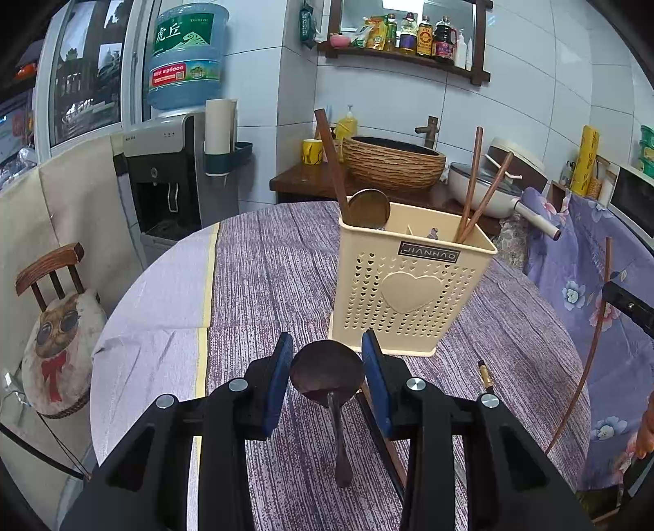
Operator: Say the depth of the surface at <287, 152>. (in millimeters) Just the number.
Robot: 865
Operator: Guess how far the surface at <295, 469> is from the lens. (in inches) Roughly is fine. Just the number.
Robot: 7
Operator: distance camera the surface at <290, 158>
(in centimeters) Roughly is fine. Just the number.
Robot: 92
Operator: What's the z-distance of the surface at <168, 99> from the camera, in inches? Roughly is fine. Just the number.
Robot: 20
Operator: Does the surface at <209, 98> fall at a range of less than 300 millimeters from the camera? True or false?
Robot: False.
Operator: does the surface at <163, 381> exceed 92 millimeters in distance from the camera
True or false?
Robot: True.
